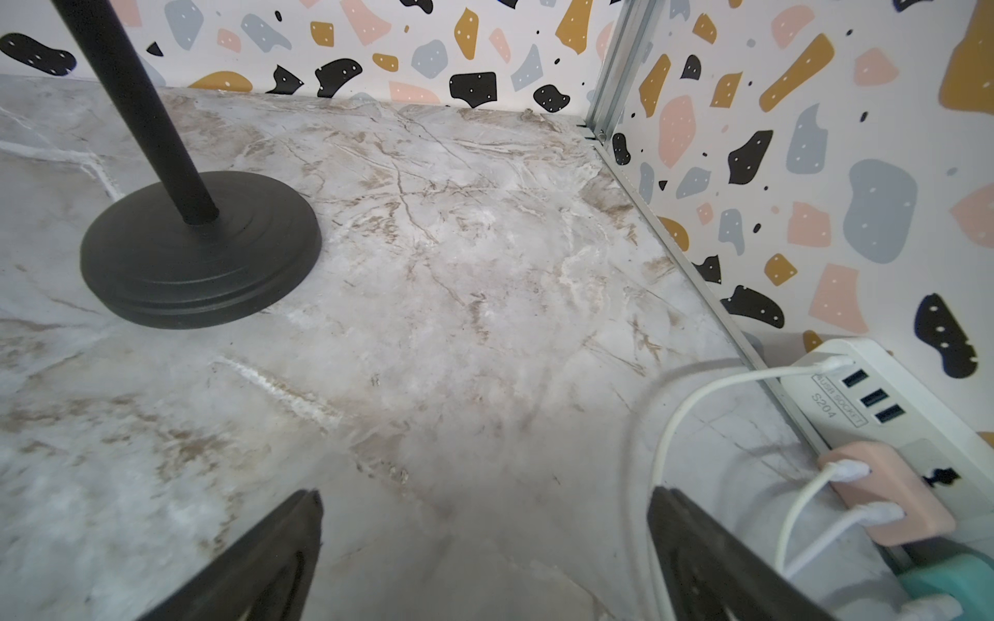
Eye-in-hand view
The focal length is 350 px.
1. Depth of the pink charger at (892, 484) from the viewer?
Approximately 16.4 cm.
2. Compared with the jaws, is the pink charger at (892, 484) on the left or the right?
Right.
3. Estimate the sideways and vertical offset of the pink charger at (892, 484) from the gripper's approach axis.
Right by 18.9 cm, down by 5.5 cm.
